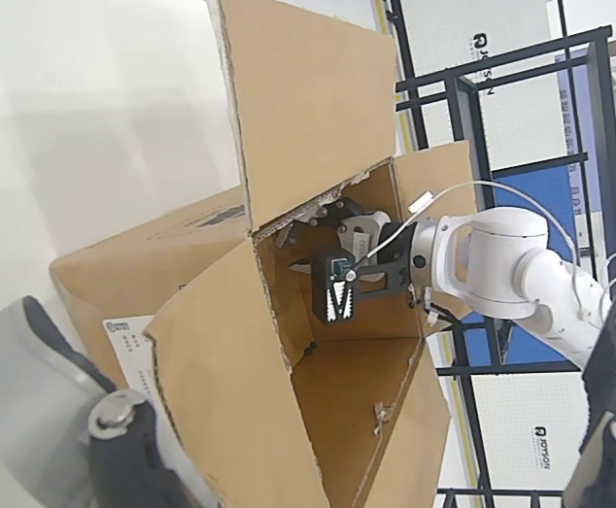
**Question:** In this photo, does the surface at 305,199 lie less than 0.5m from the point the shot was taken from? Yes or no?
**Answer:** Yes

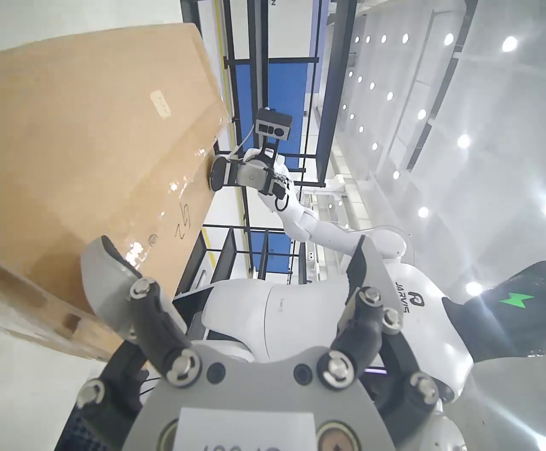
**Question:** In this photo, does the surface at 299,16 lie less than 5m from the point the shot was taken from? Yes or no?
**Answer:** Yes

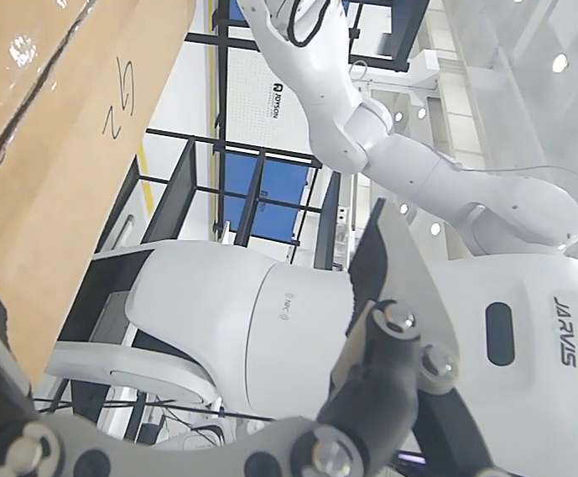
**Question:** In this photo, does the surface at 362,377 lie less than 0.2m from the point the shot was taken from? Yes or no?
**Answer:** Yes

